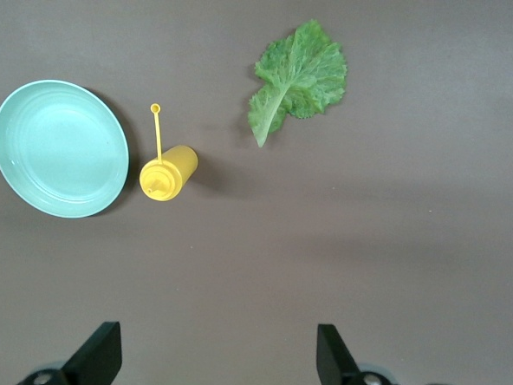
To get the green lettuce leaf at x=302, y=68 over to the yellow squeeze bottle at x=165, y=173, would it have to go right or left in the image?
Left
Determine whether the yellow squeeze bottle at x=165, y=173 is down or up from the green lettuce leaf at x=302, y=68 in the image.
Down
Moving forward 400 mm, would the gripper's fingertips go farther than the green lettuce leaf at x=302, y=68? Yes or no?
Yes
